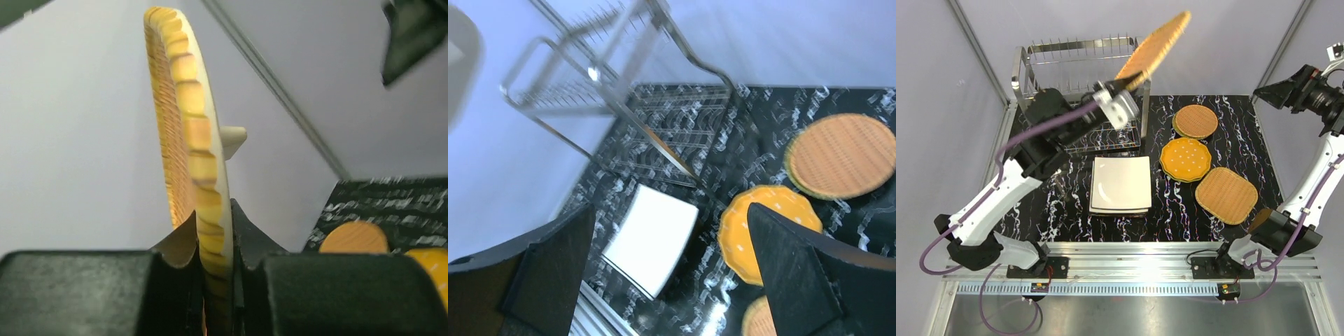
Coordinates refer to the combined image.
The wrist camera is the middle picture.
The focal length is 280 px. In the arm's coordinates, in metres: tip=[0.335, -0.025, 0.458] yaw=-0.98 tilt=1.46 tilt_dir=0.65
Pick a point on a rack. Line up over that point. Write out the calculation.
Rack: at (616, 91)
Spot straight below the gripper: (805, 302)
Error right in the image: about -0.148 m
Error up in the image: about 0.263 m
Image right, in the arm's axes = (cos(yaw), sin(yaw)) = (cos(-0.98), sin(-0.98)) = (0.557, -0.830)
Image up, in the arm's axes = (-sin(yaw), cos(yaw)) = (0.830, 0.557)
Move = error right * image right + error up * image up = -0.148 * (0.557, -0.830) + 0.263 * (0.830, 0.557) = (0.136, 0.269) m
Goal = tip + move = (0.335, -0.025) + (0.136, 0.269) = (0.471, 0.244) m
Length of the move = sqrt(0.136^2 + 0.269^2) = 0.301 m
Lined up before moving (within 0.02 m)? 0.301 >= 0.02, so no
